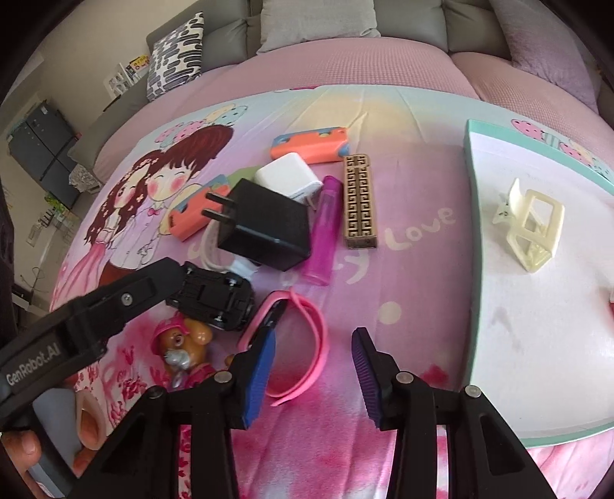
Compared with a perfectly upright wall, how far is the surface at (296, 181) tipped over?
84°
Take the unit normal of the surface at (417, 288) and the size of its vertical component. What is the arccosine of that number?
0°
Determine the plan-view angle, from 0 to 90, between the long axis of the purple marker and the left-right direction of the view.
77°
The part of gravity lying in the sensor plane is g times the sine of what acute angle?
32°
